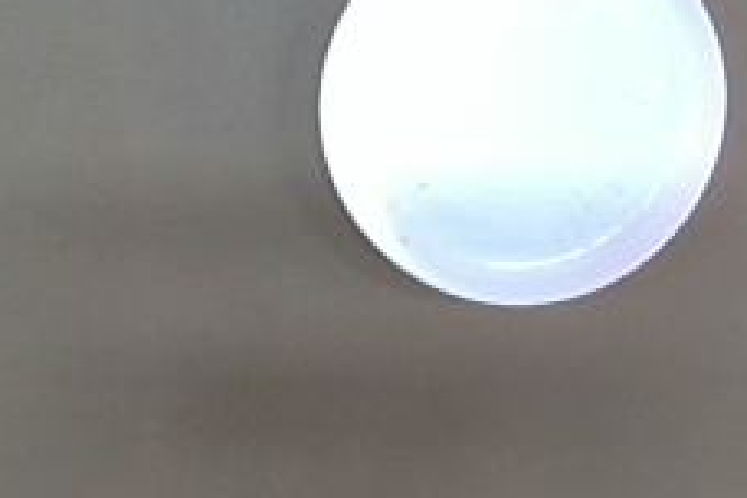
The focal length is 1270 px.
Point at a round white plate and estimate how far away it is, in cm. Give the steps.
Location: (525, 76)
Endpoints: (322, 103), (725, 103)
Size in pixels = 725 - 322 = 403 px
Actual size ≈ 18.5 cm
Distance = focal length * actual size / size in pixels = 1270 * 18.5 / 403 = 58.3 cm
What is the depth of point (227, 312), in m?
0.614
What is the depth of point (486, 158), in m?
0.597
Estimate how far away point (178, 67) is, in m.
0.592
